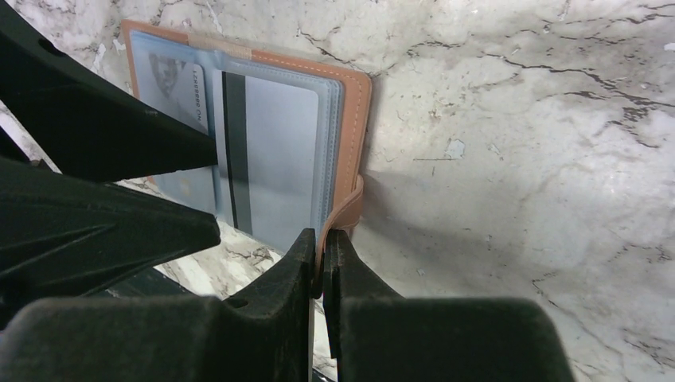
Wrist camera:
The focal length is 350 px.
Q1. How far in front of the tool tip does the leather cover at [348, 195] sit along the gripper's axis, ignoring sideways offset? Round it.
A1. 1 cm

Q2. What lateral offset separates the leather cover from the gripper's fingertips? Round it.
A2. Right by 1 cm

